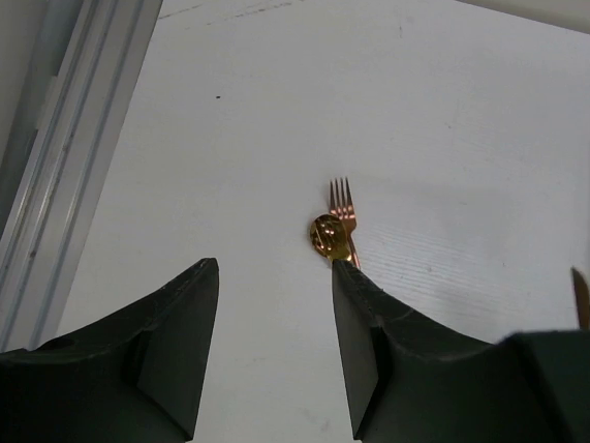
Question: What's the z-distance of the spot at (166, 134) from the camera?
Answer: 17.7 inches, roughly.

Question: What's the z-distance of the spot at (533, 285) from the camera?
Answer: 18.0 inches, roughly.

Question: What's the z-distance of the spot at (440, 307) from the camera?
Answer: 17.3 inches, roughly.

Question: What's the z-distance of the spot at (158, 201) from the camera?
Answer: 17.0 inches, roughly.

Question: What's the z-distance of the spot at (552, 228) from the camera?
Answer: 18.6 inches, roughly.

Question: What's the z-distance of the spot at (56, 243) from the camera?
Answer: 16.8 inches, roughly.

